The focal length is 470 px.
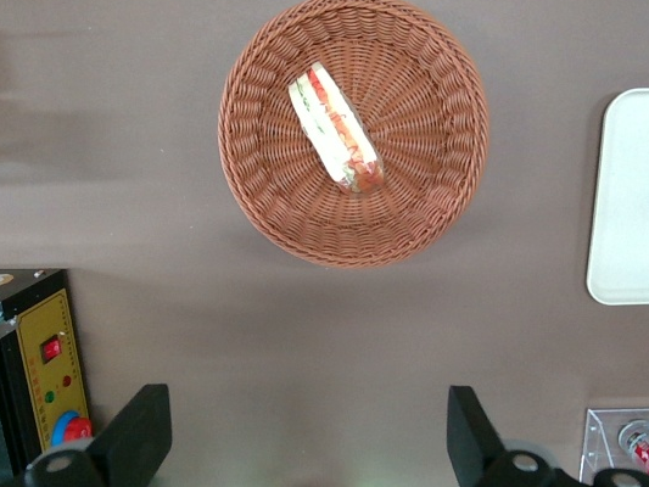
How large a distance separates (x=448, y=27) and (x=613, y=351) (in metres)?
0.468

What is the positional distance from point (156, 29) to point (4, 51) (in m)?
0.182

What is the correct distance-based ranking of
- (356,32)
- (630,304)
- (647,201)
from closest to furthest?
1. (356,32)
2. (647,201)
3. (630,304)

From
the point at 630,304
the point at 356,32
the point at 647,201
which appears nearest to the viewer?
the point at 356,32

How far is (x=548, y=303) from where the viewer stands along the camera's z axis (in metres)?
0.600

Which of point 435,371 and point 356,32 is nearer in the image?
point 356,32

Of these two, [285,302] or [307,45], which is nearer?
[307,45]

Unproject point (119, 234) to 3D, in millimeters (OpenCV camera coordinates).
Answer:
(-260, -12, 613)

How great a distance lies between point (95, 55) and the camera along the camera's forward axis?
21.96 inches

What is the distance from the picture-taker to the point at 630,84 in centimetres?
52.4

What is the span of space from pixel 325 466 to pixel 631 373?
17.53 inches

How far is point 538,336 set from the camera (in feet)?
2.008

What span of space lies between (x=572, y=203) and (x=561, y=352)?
20.2 centimetres

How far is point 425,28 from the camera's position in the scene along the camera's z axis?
471 millimetres

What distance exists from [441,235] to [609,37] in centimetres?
29.3

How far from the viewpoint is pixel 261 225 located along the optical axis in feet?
1.783

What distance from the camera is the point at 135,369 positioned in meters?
0.663

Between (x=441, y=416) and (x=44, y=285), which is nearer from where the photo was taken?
(x=44, y=285)

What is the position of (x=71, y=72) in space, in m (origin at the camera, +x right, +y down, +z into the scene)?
(-0.296, -0.201, 0.565)

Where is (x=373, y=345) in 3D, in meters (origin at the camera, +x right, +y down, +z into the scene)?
(0.066, 0.136, 0.631)

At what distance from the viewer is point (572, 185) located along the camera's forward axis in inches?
21.99

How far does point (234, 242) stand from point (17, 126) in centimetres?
29.3

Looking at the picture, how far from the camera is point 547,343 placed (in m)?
0.614
